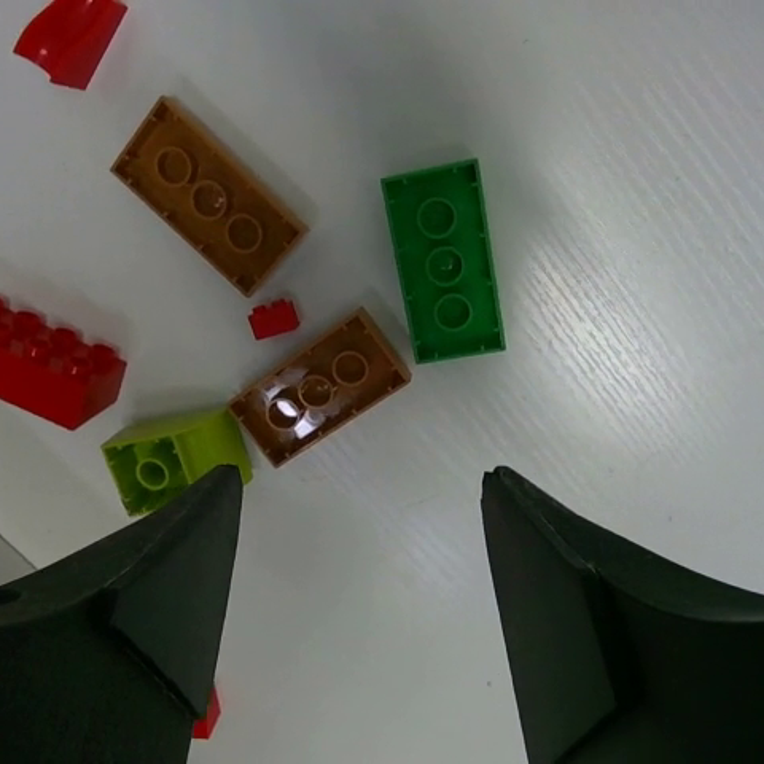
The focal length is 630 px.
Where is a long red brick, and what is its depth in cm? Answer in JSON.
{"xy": [19, 363], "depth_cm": 22.1}
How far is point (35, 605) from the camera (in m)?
0.07
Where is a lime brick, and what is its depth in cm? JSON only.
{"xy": [172, 459], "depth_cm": 24.0}
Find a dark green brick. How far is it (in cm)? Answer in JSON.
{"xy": [443, 263], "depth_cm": 21.2}
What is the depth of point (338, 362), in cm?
22.8
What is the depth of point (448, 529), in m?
0.25
